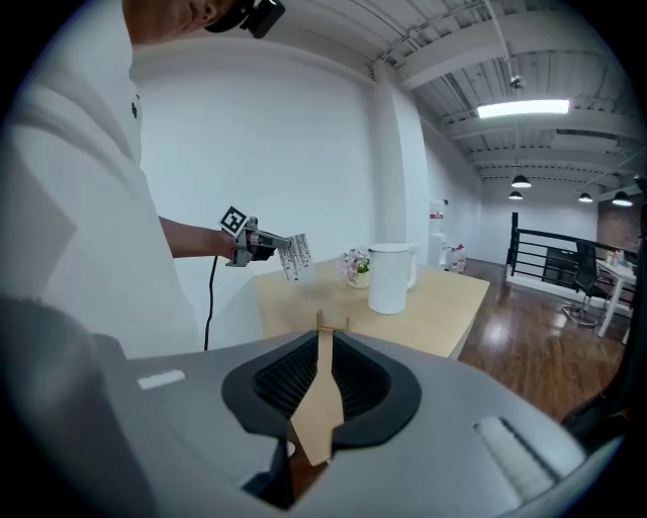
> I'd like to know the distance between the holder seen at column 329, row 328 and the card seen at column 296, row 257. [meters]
About 0.23 m.
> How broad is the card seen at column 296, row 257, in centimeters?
I'd put it at 9 cm.
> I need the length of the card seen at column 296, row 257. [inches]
Estimated 5 in.
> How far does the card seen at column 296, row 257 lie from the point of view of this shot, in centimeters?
I'd estimate 43 cm.
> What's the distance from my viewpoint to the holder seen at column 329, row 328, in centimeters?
Around 44 cm.
